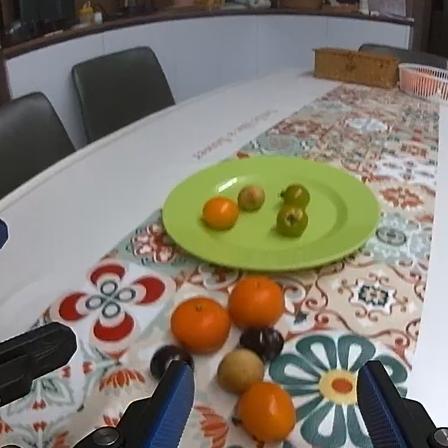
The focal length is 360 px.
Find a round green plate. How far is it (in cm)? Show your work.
Location: (342, 208)
Edge pixels: (163, 213), (379, 213)
Span in the image = 379 - 163 = 216 px
Real span ~ 21.2 cm
Distance from the camera = focal length * real span / span in the image = 360 * 21.2 / 216 = 35.3 cm
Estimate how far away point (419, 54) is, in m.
1.072
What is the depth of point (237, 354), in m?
0.207
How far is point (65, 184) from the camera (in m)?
0.452
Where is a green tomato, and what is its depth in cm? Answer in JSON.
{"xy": [291, 219], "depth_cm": 31.9}
